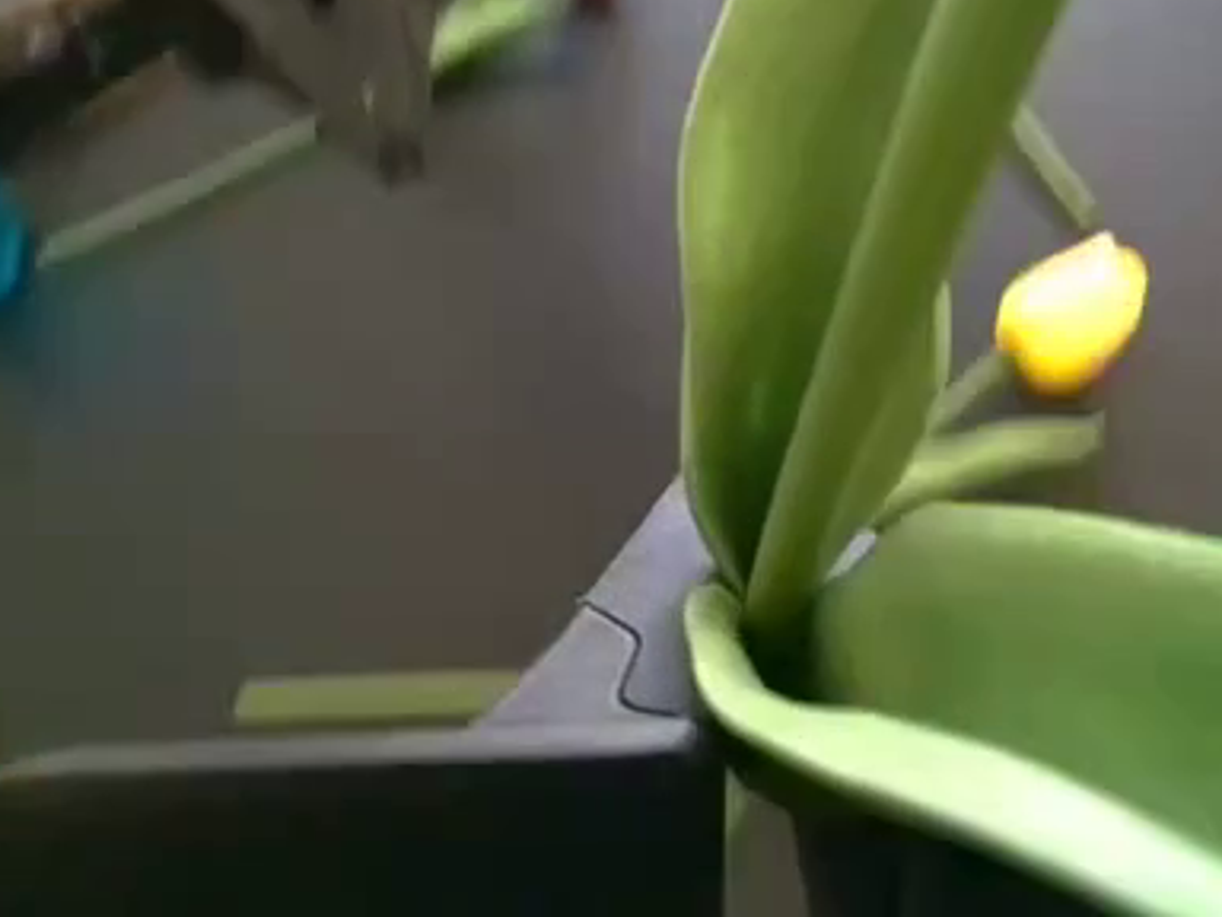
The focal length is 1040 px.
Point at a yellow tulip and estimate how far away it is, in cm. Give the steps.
Position in the image: (1074, 300)
Edges: (1015, 368), (1132, 251)
Span in pixels = √((1132 − 1015)² + (368 − 251)²) = 165 px
True span ≈ 5.3 cm
Depth = focal length × true span / span in pixels = 1040 × 5.3 / 165 = 33.4 cm
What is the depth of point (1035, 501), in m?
0.330
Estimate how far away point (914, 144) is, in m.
0.075
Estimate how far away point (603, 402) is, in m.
0.388
